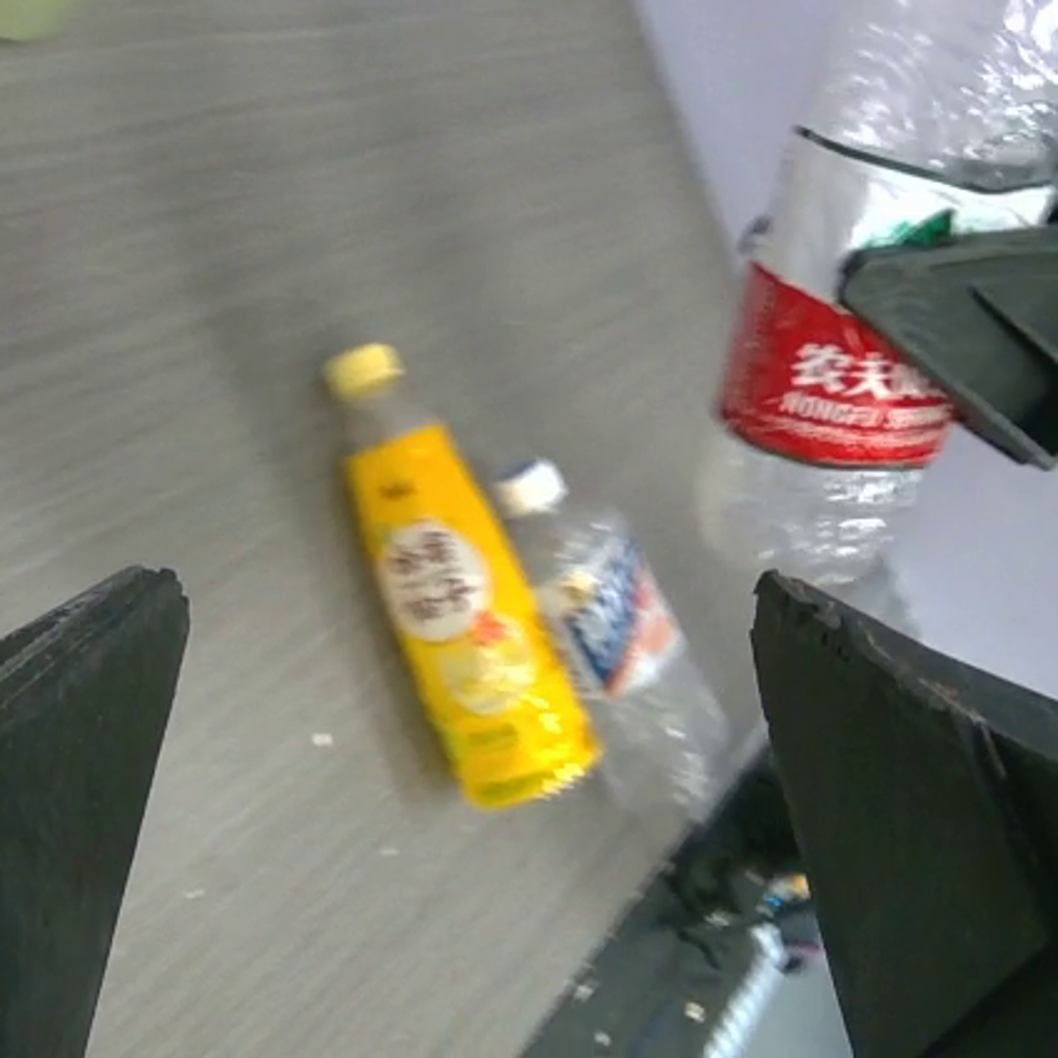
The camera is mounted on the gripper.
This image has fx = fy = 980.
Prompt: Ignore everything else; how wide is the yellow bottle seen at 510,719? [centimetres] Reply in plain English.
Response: The physical width of the yellow bottle seen at 510,719 comes out to 6.0 cm.

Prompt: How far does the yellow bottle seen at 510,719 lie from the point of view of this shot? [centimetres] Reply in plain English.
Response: From the viewpoint of this photo, the yellow bottle seen at 510,719 is 42.3 cm away.

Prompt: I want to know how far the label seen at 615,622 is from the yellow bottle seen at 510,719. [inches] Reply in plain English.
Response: The distance of the label seen at 615,622 from the yellow bottle seen at 510,719 is about 3.3 in.

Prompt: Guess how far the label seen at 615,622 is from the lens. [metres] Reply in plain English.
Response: The label seen at 615,622 is at a depth of 0.481 m.

